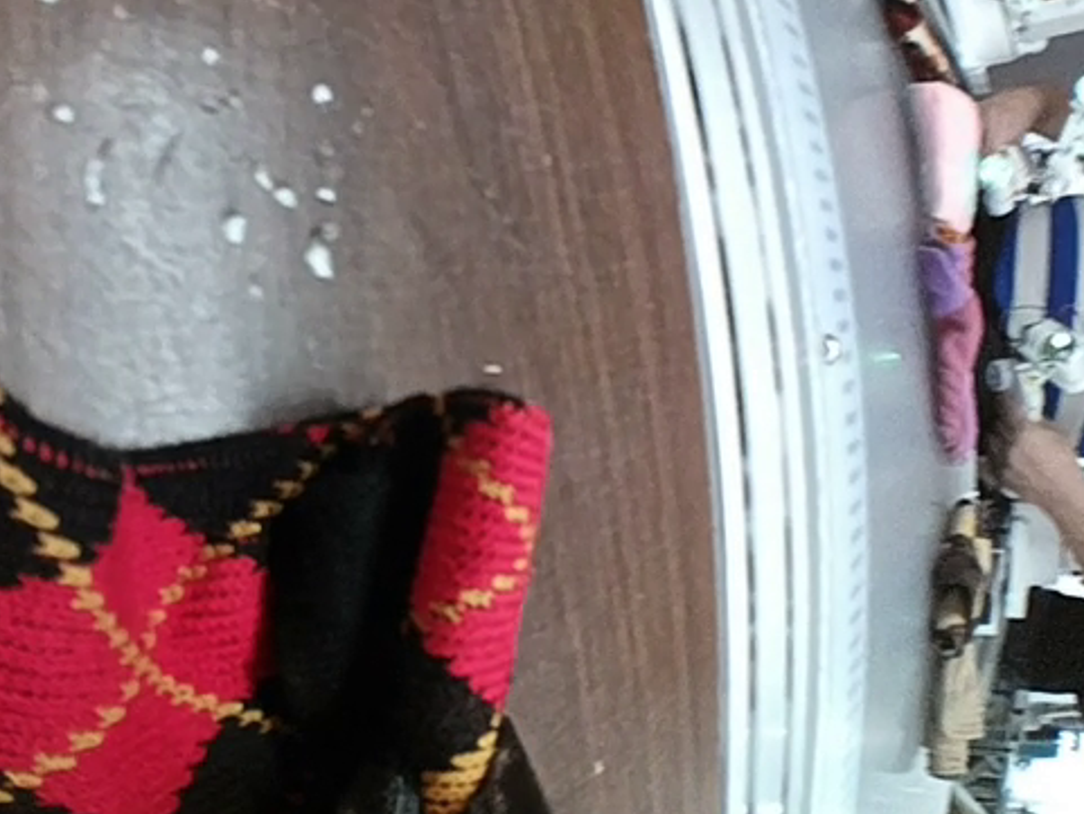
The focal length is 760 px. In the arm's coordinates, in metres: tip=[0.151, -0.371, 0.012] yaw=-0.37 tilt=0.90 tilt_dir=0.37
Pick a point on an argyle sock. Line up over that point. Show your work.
Argyle sock: pixel (1, 643)
Going straight down, the gripper lands at: (392, 729)
Error right in the picture ≈ -0.056 m
Error up in the picture ≈ 0.022 m
Picture right, in the arm's axes = (cos(yaw), sin(yaw)) = (cos(-0.37), sin(-0.37)) = (0.932, -0.362)
Picture up, in the arm's axes = (-sin(yaw), cos(yaw)) = (0.362, 0.932)
Move = error right × picture right + error up × picture up = -0.056 × (0.932, -0.362) + 0.022 × (0.362, 0.932) = (-0.044, 0.041) m
New position = tip + move = (0.151, -0.371) + (-0.044, 0.041) = (0.107, -0.330) m
Distance to move = √((-0.044)² + 0.041²) = 0.060 m
Already lined up (within 0.02 m)? 0.060 ≥ 0.02, so no
